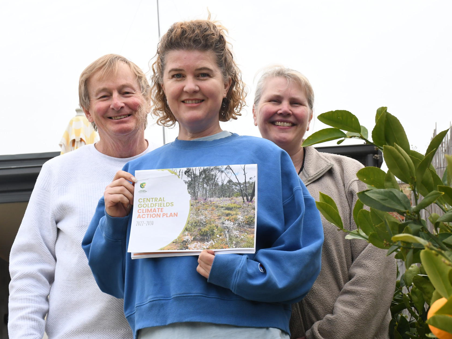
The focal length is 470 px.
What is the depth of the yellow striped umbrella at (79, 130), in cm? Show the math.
Endpoints: (59, 145), (96, 132)
Physical span ≈ 27.9 cm
Span in pixels = √((96 − 59)² + (145 − 132)²) = 39 px
Depth = focal length × physical span / span in pixels = 470 × 27.9 / 39 = 336.2 cm
